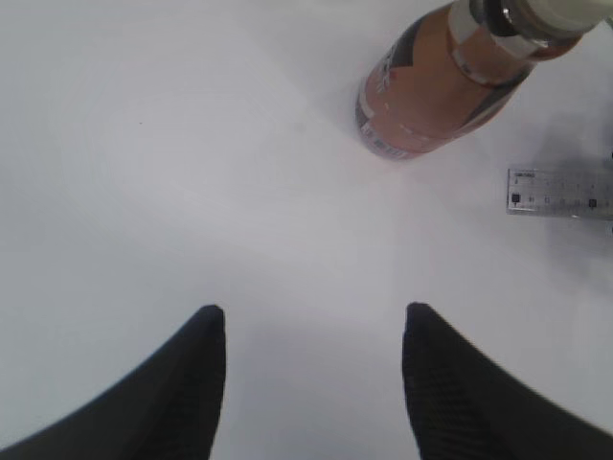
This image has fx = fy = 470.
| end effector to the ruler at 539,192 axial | 18.0 centimetres |
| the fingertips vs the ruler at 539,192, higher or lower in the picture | lower |
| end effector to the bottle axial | 8.9 centimetres |
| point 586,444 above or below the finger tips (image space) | below |
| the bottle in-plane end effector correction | 5.3 centimetres to the right, then 5.8 centimetres up |
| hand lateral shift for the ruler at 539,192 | 14.1 centimetres to the right |
